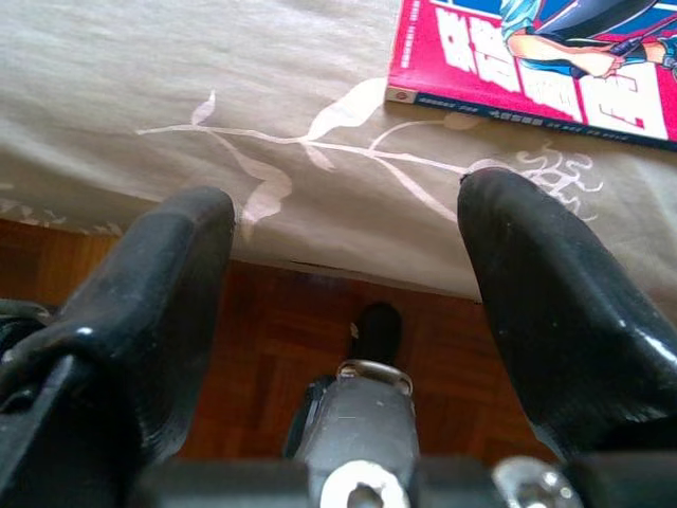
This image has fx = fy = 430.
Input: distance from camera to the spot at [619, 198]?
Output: Estimated at 23.9 centimetres.
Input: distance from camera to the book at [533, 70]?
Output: Estimated at 23.4 centimetres.
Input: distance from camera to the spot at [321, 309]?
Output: Estimated at 70.2 centimetres.
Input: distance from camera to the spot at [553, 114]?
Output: Estimated at 23.3 centimetres.
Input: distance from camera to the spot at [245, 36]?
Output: Estimated at 23.1 centimetres.
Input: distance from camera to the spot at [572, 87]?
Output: Estimated at 23.4 centimetres.
